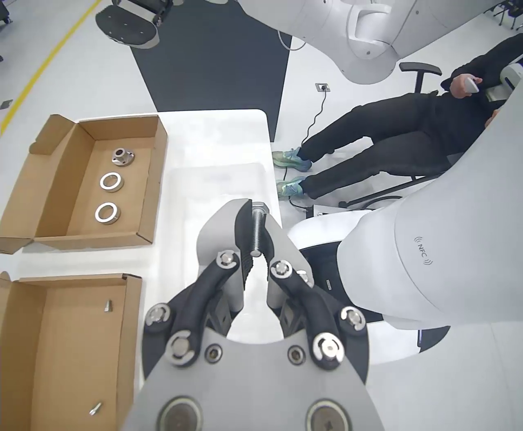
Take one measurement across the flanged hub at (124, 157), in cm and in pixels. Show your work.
True size ≈ 4.9 cm
Endpoints: (113, 155), (133, 160)
Size in pixels = √((133 - 113)² + (160 - 155)²) = 21 px
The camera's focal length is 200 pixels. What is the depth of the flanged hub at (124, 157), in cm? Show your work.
Depth = focal length × true size / size in pixels = 200 × 4.9 / 21 = 46.7 cm
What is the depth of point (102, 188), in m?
0.468
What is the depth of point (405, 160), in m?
0.847
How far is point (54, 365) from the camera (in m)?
0.322
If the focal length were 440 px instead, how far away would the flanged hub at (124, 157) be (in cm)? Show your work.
Depth = focal length × true size / size in pixels = 440 × 4.9 / 21 = 102.7 cm
